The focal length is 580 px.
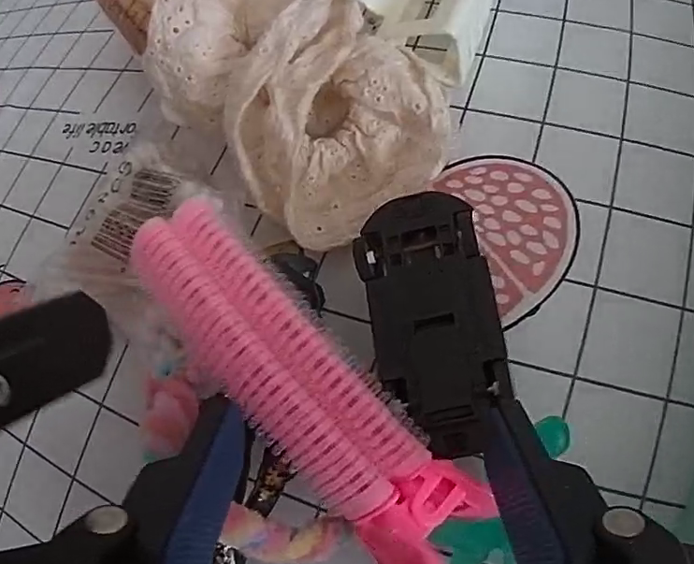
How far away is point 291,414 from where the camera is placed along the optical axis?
11.7cm

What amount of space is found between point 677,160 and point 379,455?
0.145 metres

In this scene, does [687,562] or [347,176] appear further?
[347,176]

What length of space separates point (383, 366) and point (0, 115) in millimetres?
277

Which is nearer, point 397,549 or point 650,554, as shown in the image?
point 650,554

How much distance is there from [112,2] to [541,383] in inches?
8.86

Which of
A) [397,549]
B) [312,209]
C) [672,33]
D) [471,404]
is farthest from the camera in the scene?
[672,33]

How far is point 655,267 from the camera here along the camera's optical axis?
162 millimetres

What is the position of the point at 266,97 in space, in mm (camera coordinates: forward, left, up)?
(166, 25, 55)

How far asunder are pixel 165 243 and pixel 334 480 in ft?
0.206

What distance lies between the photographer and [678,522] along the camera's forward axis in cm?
13.0

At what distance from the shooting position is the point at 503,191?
0.185 meters

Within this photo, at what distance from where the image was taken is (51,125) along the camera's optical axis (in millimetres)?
261

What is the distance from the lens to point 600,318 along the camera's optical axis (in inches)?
6.31

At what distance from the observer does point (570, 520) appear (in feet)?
0.249

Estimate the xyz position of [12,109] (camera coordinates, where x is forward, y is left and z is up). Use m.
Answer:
(0.280, 0.193, 0.097)

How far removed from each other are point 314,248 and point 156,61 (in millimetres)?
86

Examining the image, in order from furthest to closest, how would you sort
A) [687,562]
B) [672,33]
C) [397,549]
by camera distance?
1. [672,33]
2. [397,549]
3. [687,562]

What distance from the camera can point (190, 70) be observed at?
0.177 m

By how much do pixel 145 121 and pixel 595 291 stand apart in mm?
199

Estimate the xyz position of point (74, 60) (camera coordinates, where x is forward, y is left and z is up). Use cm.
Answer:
(28.1, 15.5, 12.4)

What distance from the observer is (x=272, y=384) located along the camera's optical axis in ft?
0.386

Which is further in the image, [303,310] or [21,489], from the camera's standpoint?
[21,489]
